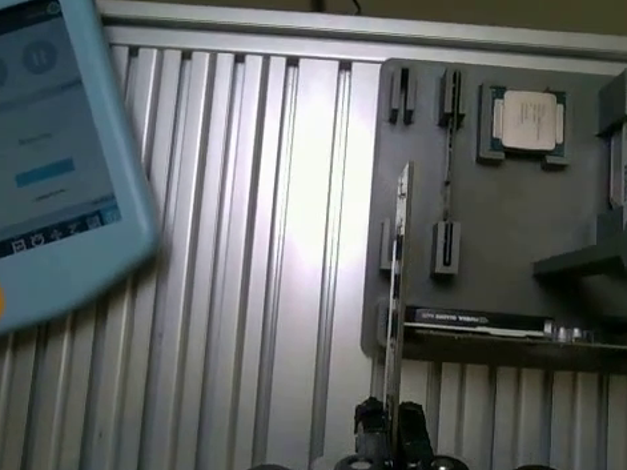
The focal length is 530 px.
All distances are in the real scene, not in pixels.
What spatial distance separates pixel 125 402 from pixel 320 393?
135 millimetres

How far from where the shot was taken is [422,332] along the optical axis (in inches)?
11.21

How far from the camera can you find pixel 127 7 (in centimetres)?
41.2

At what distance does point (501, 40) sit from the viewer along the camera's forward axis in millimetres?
392

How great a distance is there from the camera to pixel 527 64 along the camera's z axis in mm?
388

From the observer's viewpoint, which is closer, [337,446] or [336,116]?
[337,446]

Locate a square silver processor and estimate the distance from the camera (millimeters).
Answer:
[527,121], 360 millimeters

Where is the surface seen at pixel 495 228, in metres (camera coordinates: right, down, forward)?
(0.128, -0.005, 0.361)

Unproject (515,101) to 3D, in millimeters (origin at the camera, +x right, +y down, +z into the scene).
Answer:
(141, -93, 363)

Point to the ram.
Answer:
[394, 281]

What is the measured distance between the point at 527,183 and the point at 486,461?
0.20 metres

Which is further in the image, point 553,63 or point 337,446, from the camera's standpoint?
point 553,63

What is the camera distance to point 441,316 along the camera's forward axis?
0.938 ft

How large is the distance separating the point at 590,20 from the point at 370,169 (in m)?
1.23

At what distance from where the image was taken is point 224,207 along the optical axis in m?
0.39

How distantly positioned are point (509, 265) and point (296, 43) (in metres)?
0.23

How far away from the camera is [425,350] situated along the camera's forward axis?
0.35 metres

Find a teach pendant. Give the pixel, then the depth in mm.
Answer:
(15, 173), 360 mm

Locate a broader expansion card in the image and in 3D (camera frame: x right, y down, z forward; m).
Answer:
(561, 333), at (0.141, 0.056, 0.285)

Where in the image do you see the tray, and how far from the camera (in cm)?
[507,232], 36.0 cm

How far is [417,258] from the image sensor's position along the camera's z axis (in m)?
0.36
